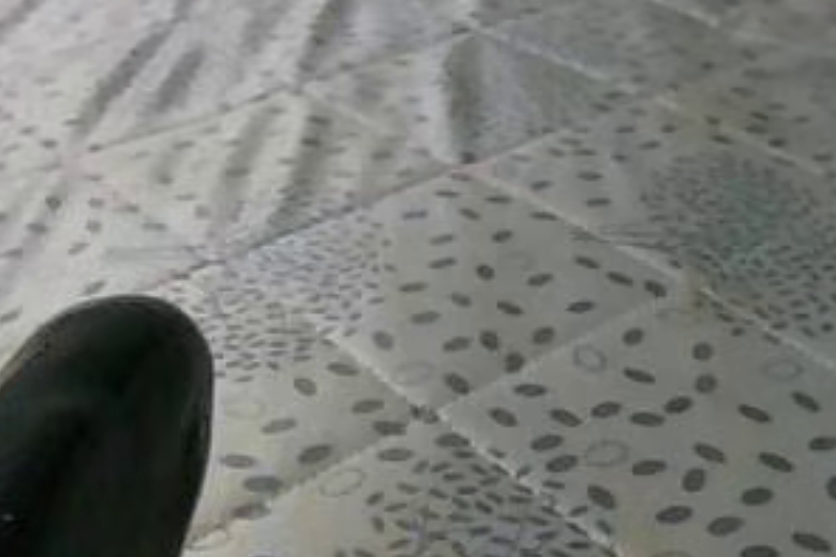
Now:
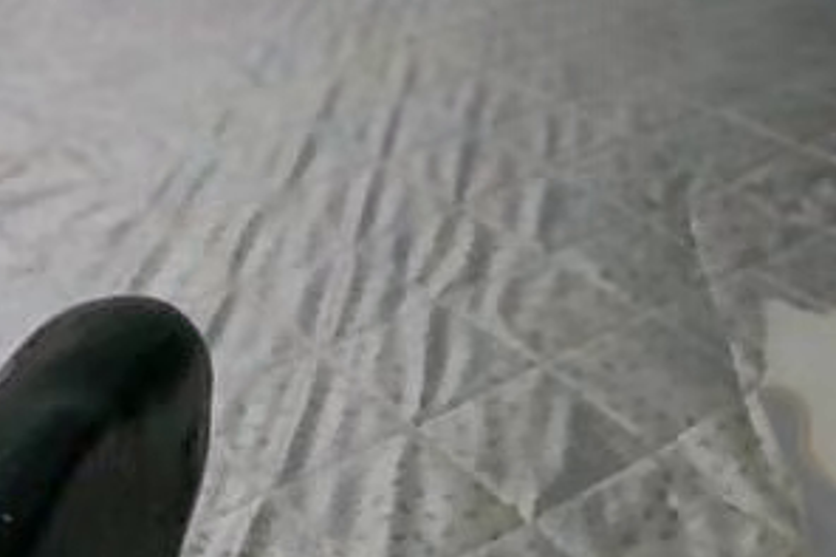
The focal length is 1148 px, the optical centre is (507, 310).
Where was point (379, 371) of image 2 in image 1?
out of view
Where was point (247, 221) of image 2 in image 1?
out of view
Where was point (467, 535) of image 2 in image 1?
[561, 0]
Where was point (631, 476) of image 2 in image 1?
out of view
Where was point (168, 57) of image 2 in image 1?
out of view
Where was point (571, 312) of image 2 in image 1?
out of view
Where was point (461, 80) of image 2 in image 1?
out of view
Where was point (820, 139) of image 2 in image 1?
out of view
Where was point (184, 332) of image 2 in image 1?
on the gripper
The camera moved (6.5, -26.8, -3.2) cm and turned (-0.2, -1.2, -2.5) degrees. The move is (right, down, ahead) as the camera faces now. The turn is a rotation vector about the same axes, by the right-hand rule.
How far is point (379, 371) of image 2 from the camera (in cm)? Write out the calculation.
Same point in image 1: out of view, so can't triangulate
Depth ≈ 69.9 cm
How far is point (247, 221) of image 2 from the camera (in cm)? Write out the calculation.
Same point in image 1: out of view, so can't triangulate
Depth ≈ 84.2 cm
